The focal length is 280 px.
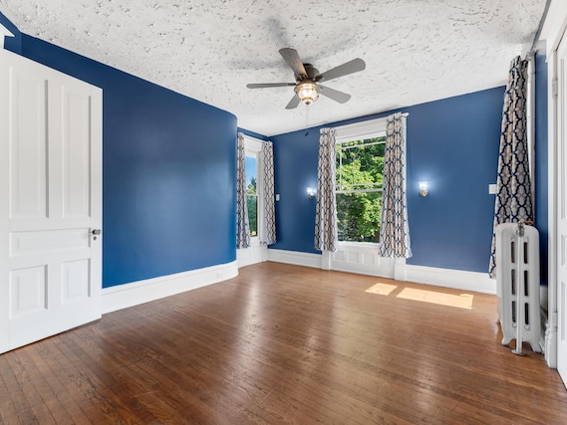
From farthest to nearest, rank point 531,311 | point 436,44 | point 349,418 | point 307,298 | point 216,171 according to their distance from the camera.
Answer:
1. point 216,171
2. point 307,298
3. point 436,44
4. point 531,311
5. point 349,418

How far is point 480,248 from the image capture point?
3.94 metres

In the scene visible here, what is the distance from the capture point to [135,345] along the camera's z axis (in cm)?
253

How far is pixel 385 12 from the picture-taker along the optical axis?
2.36 metres

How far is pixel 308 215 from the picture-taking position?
5.96m

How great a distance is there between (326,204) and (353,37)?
3.13m

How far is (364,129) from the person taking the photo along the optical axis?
507 centimetres

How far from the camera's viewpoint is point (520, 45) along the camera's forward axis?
9.13 feet

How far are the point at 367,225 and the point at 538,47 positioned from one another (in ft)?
11.1

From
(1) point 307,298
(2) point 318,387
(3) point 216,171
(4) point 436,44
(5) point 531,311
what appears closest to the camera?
(2) point 318,387

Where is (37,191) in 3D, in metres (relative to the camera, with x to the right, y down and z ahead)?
(-2.20, -0.19, 2.63)

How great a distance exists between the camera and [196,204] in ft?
14.5

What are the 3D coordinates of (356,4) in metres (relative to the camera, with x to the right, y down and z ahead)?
(0.60, -1.71, 2.27)

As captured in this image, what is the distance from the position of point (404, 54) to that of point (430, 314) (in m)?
2.92

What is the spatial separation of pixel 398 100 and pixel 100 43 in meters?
3.90

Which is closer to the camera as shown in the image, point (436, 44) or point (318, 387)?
point (318, 387)

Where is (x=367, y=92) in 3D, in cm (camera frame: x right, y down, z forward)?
(122, -174, 400)

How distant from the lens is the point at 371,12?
7.74 ft

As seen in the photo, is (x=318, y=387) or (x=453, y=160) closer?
(x=318, y=387)

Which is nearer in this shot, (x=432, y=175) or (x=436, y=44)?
(x=436, y=44)

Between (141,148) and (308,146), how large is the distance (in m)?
3.29

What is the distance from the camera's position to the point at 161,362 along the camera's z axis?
2.24m

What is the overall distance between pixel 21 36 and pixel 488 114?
217 inches
